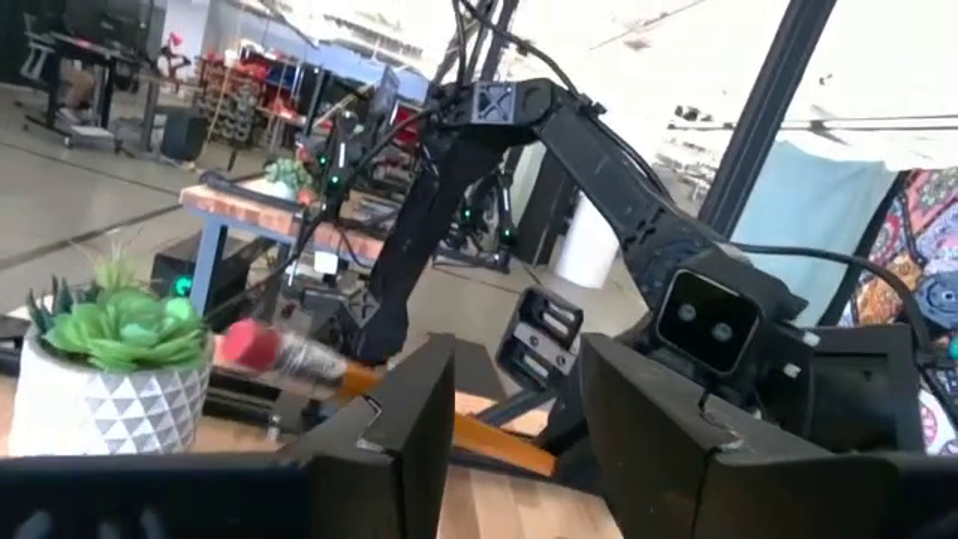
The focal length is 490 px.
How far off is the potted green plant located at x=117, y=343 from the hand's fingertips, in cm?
37 cm
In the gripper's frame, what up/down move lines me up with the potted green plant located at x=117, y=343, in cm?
down 11 cm
